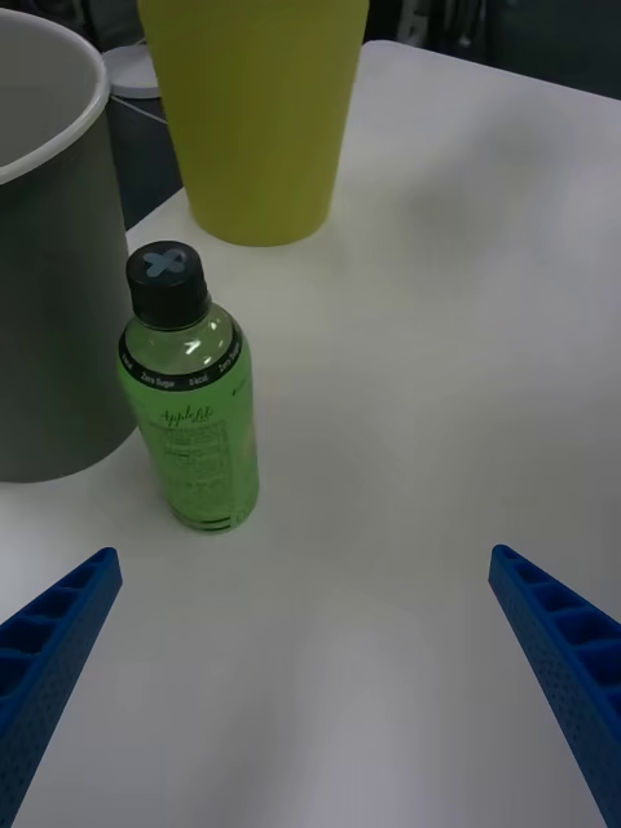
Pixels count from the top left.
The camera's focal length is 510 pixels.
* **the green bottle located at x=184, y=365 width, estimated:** 2.3 in
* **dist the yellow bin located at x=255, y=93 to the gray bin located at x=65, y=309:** 10.1 in
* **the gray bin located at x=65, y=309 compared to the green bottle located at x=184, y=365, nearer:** the green bottle
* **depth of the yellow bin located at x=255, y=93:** 15.8 in
